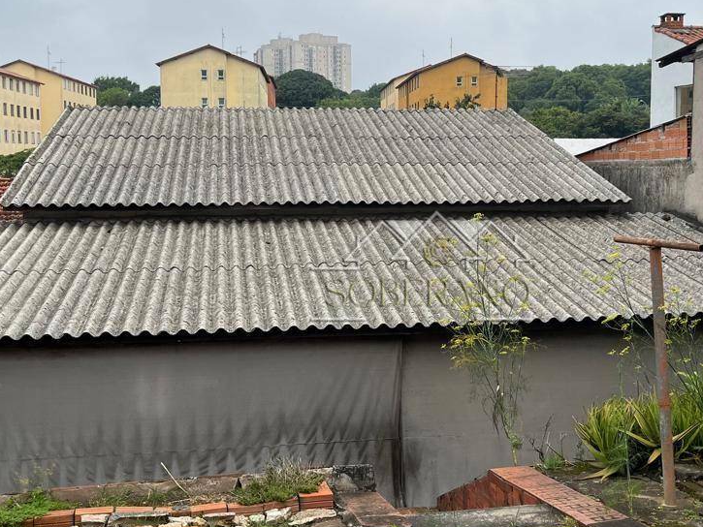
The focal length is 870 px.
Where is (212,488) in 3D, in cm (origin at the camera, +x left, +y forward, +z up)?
(118, 758, -193)

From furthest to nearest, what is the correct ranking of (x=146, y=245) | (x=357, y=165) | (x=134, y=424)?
(x=357, y=165), (x=146, y=245), (x=134, y=424)

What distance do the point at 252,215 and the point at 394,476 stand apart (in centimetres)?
467

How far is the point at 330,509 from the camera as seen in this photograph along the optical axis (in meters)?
6.95

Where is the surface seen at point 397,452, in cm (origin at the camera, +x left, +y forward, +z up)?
(-52, 988, -213)

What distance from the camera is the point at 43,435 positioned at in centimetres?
943

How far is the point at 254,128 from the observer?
52.4 feet

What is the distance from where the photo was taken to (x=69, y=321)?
30.8 feet

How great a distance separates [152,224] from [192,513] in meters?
6.40

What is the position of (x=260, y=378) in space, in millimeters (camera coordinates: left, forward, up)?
(995, 9654, -1257)

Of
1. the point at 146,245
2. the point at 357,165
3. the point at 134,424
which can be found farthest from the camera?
the point at 357,165

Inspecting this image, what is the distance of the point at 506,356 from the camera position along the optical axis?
32.3 feet

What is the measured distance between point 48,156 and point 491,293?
25.3ft

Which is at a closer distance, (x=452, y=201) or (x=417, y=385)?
(x=417, y=385)

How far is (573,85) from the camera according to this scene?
6869 cm

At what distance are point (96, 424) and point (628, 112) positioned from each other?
158 ft

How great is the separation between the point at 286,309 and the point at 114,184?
469cm

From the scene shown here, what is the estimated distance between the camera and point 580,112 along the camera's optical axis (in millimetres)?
57232

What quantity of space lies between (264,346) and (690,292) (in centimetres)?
515

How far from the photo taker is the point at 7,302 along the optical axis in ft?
32.2

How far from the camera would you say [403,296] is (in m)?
10.1

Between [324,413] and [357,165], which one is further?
[357,165]

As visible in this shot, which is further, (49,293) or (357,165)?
(357,165)
